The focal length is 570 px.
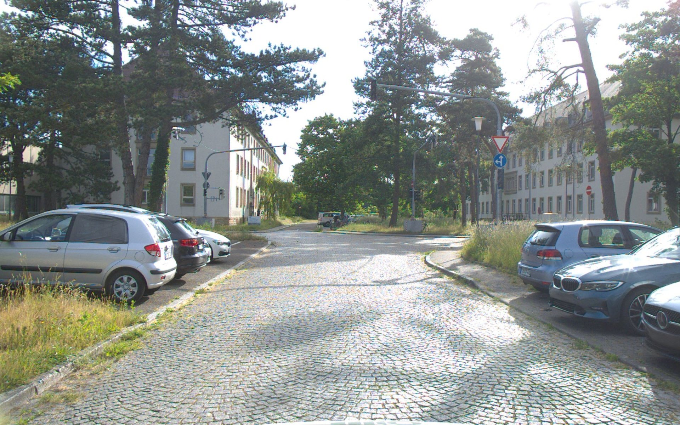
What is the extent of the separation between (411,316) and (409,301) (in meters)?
1.47

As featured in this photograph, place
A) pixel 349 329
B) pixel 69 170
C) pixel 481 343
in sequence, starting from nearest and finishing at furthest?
pixel 481 343, pixel 349 329, pixel 69 170

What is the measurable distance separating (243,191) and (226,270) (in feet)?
171

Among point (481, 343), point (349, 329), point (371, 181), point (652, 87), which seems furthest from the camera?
point (371, 181)

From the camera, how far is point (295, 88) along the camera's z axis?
32.9 m

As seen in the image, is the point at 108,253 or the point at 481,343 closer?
the point at 481,343

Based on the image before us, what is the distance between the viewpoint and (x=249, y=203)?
7353 cm

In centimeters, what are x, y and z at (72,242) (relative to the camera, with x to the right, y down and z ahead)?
(-453, 53, 949)

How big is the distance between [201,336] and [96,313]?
1.67m

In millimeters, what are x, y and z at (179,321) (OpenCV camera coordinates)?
(-2568, 1649, 8837)

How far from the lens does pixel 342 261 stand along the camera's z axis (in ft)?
62.6

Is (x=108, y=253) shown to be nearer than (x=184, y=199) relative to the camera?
Yes

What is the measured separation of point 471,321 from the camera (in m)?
8.69

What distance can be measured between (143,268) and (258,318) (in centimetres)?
231

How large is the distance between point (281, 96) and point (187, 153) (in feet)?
100

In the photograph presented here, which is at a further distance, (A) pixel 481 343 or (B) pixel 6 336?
(A) pixel 481 343

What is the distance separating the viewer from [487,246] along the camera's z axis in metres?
18.7

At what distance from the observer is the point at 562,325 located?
8.62 meters

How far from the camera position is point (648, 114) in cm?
3331

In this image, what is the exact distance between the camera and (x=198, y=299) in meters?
11.2

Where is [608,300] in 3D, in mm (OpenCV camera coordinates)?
(3622, 1201, 7885)

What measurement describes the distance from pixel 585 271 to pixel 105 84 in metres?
23.2

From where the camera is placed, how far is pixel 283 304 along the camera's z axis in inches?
394
